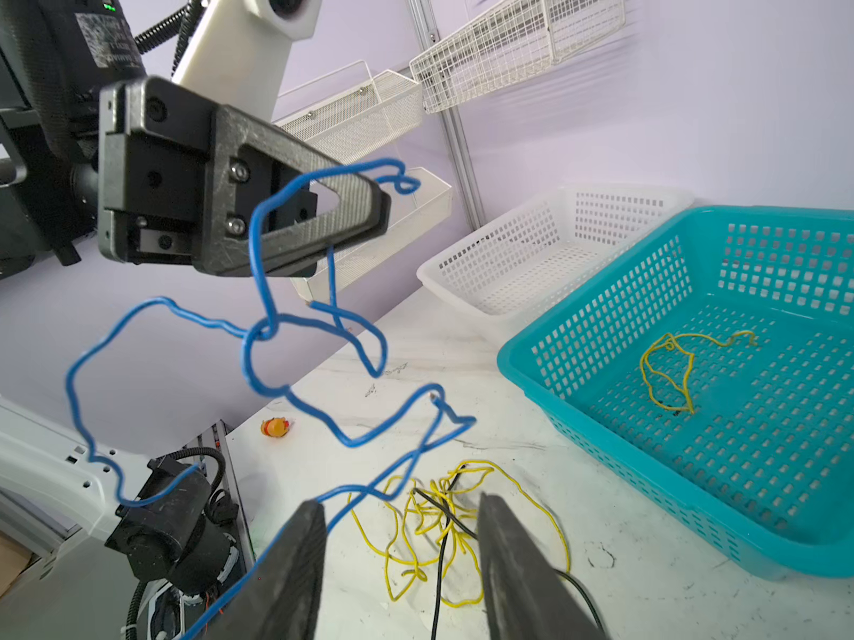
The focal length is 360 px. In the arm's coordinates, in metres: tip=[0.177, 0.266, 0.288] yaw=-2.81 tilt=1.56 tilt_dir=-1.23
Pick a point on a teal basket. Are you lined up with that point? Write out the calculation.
Teal basket: pixel (782, 472)
Going straight down, the gripper lands: below the picture
Offset right in the picture ≈ 0.237 m
Offset up in the picture ≈ 0.143 m
Picture right, in the arm's axes = (cos(yaw), sin(yaw)) = (cos(-2.81), sin(-2.81)) = (-0.946, -0.326)
Picture up, in the arm's axes = (-sin(yaw), cos(yaw)) = (0.326, -0.946)
Move = offset right × picture right + offset up × picture up = 0.237 × (-0.946, -0.326) + 0.143 × (0.326, -0.946) = (-0.178, -0.213) m
New position = tip + move = (0.177, 0.266) + (-0.178, -0.213) = (-0.001, 0.053) m
Length of the move = √((-0.178)² + (-0.213)²) = 0.278 m
Lined up (within 0.02 m)? 0.278 ≥ 0.02, so no
